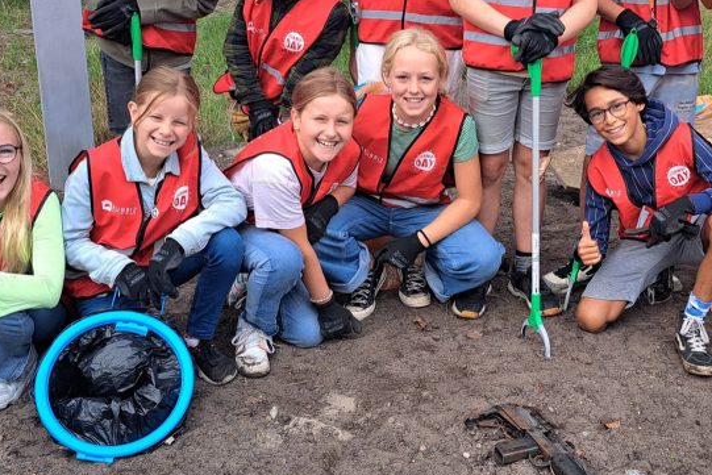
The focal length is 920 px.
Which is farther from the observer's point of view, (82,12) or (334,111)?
(82,12)

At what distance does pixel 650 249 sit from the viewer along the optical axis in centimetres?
395

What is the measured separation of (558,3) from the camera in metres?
3.73

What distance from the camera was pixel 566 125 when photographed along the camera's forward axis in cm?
687

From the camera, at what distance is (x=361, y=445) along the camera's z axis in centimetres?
322

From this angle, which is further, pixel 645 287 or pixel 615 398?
pixel 645 287

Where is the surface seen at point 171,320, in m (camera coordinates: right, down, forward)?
(-0.78, 0.35, 4.13)

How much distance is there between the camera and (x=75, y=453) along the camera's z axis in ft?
10.6

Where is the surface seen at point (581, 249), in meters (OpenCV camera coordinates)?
(0.94, 0.05, 3.80)

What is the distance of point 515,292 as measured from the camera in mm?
4294

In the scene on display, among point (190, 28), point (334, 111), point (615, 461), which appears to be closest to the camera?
point (615, 461)

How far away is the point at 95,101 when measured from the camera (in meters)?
6.41

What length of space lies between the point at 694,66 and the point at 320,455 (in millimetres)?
2299

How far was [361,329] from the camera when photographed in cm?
401

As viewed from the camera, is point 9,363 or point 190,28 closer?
point 9,363

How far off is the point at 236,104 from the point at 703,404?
8.59ft

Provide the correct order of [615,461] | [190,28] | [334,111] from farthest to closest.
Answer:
[190,28] > [334,111] > [615,461]

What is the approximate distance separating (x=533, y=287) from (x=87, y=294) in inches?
68.9

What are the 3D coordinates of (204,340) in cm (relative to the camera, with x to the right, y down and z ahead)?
(-58, 40, 375)

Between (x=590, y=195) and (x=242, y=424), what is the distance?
1701 millimetres

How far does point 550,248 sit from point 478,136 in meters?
1.02

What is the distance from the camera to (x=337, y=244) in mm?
4116

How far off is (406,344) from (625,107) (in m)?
1.33
